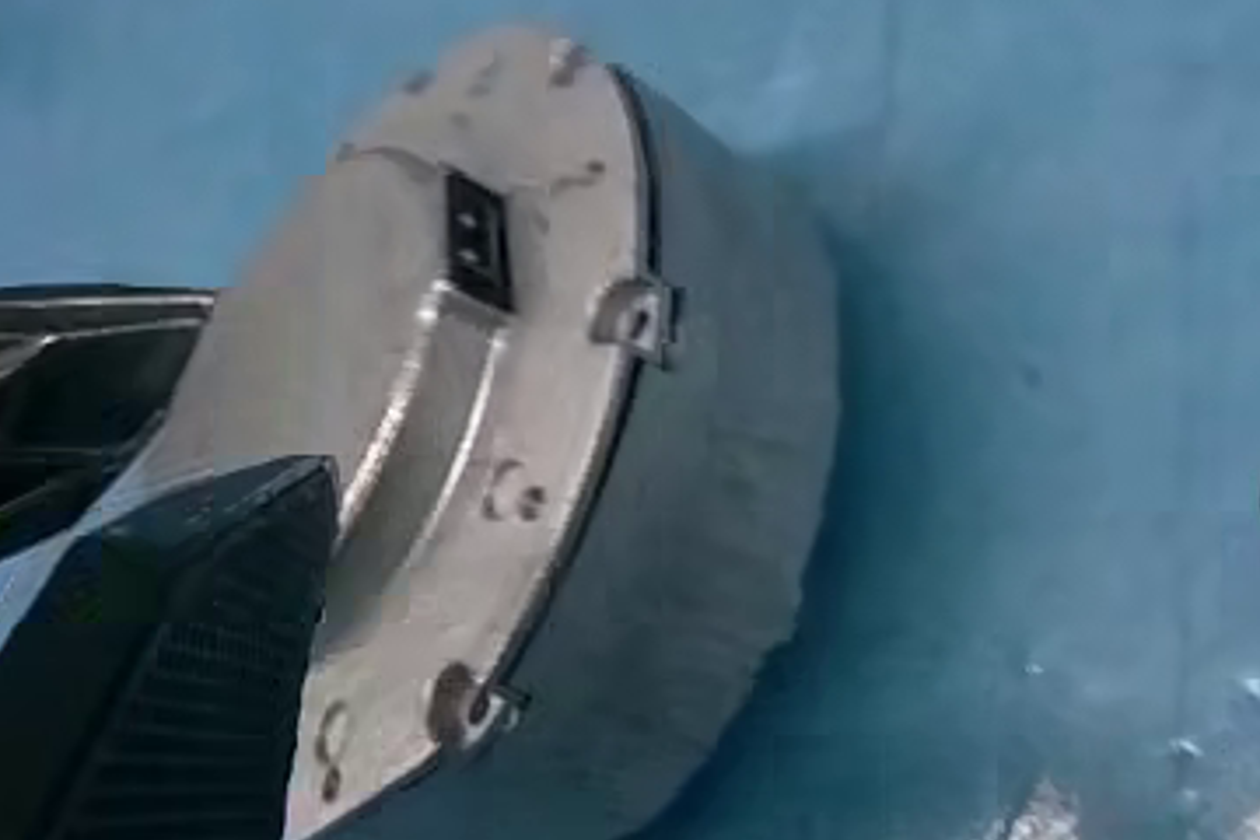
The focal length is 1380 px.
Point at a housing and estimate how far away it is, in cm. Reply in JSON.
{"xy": [712, 435], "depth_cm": 14.1}
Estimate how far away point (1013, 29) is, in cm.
18.1
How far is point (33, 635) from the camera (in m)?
0.073
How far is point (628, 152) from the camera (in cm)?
14.6
